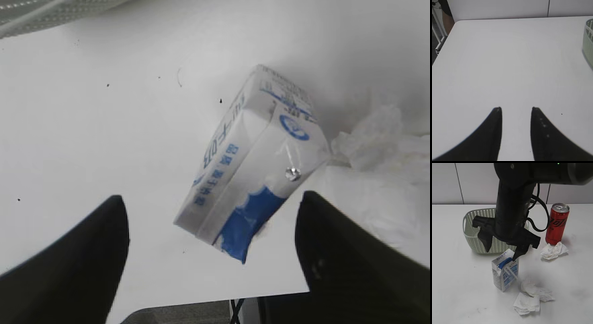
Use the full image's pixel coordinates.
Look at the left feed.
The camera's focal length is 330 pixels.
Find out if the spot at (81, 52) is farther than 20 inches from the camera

no

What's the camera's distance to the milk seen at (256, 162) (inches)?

5.0 inches

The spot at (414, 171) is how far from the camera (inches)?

7.8 inches

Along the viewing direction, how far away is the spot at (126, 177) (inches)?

10.4 inches

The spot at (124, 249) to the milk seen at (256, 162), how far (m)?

0.057 metres

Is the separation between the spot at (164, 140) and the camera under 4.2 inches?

no

